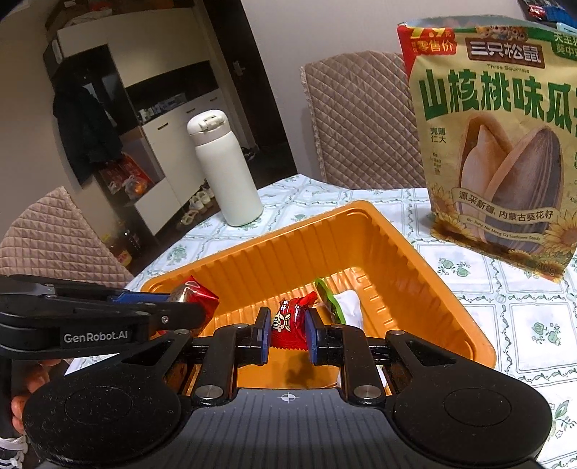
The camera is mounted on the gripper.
**Question:** Given 14 inches, is the surface at <373, 311> nearer the camera than that?
A) No B) Yes
**Answer:** B

**Question:** does the surface at <329, 146> exceed 80 inches in distance from the camera
A) No B) Yes
**Answer:** A

**Question:** Is the camera closer to the surface at <505, 157> than to the surface at <298, 233>?
A) Yes B) No
**Answer:** A

**Question:** Is the surface at <463, 232> more than 7 inches from where the picture was taken?
A) Yes B) No
**Answer:** A

